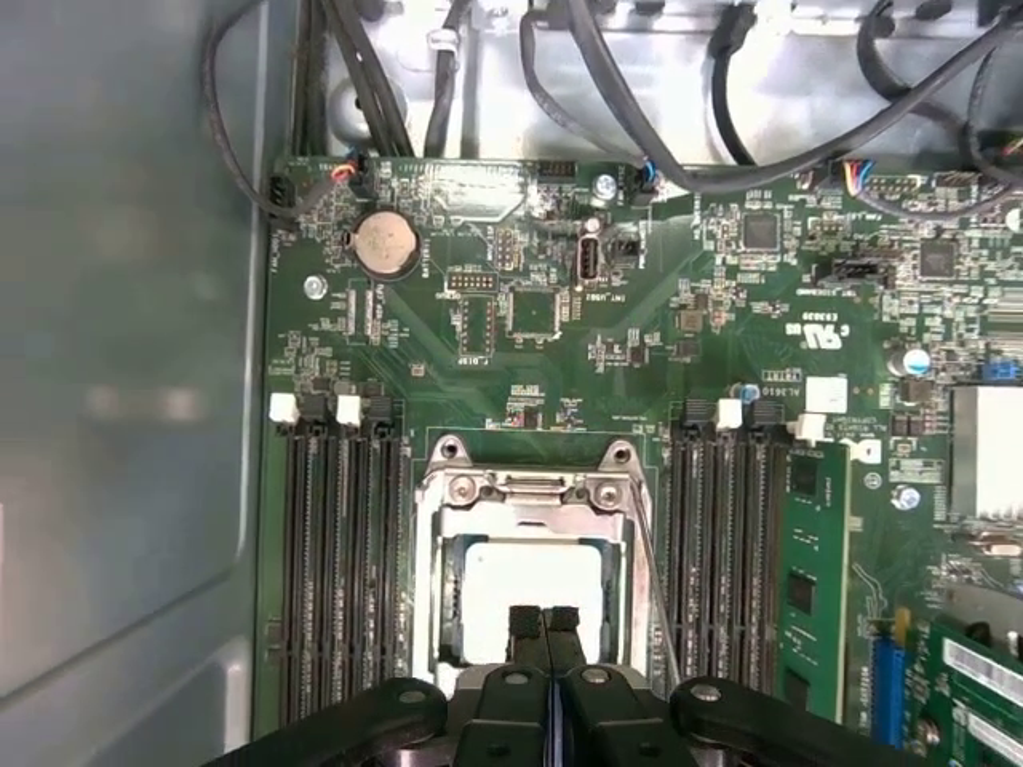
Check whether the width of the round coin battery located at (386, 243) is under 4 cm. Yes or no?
yes
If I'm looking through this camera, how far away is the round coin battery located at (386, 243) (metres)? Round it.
0.20 m
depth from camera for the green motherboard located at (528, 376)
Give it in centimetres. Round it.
21 cm
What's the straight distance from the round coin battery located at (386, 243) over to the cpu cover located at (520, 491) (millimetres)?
90 mm
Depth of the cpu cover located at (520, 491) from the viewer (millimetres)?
201 mm
